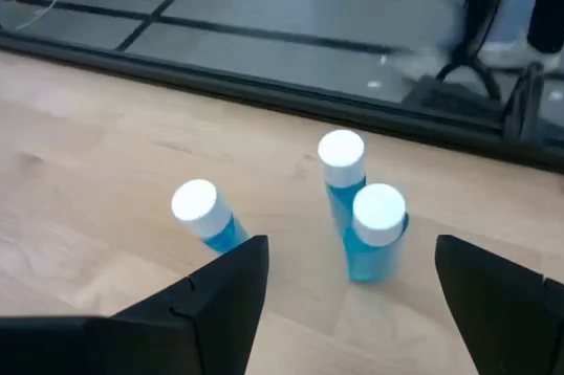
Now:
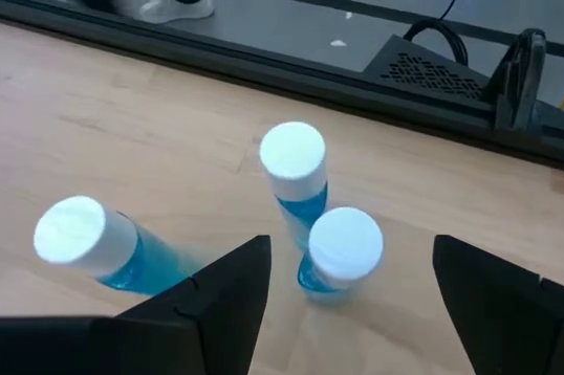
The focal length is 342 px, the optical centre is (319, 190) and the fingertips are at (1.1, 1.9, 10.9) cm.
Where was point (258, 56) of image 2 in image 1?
[309, 92]
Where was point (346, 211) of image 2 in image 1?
[377, 187]
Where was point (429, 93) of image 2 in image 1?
[449, 116]
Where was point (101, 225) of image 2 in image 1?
[214, 198]
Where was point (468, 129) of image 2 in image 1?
[484, 144]
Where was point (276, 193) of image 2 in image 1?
[327, 181]
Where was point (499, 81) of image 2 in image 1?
[509, 105]
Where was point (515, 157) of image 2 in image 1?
[528, 167]
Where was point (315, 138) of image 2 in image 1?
[357, 140]
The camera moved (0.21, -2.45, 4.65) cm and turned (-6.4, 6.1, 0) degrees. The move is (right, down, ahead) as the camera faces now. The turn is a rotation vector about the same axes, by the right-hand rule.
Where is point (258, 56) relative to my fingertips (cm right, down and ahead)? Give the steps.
In image 1: (309, 92)
Lens distortion: small, but the parallax is too slight for a reliable depth
Depth by eye ~ 22.9 cm
Right of the camera = (x - centre x) * depth / focal length = (258 - 319) * 22.9 / 342 = -4.1 cm
Down from the camera = (y - centre y) * depth / focal length = (56 - 190) * 22.9 / 342 = -9.0 cm
Offset = (right, down, depth) - fingertips = (-4.1, -9.0, 22.9) - (1.1, 1.9, 10.9) = (-5.2, -10.9, 12.0) cm
Between the fingers? no
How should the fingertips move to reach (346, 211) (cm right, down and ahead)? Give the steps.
In image 1: (377, 187)
Lens distortion: small
Without the rotation = (377, 187) rotated by (6.4, -6.1, 0) degrees = (340, 149)
Parallax in y = 149 - 211 = -62 px
Pixels from centre = 149 - 190 = -41 px
Depth = (focal length * move down - pixels from centre * move ahead) / parallax = (342 * (-2.45) - (-41) * 4.65) / (-62) = (-837.9 - (-190.65)) / (-62) = -647.25 / (-62) = 10.4 cm
Right of the camera = (x - centre x) * depth / focal length = (346 - 319) * 10.4 / 342 = 0.8 cm
Down from the camera = (y - centre y) * depth / focal length = (211 - 190) * 10.4 / 342 = 0.6 cm
Offset = (right, down, depth) - fingertips = (0.8, 0.6, 10.4) - (1.1, 1.9, 10.9) = (-0.3, -1.3, -0.5) cm
Between the fingers? maybe
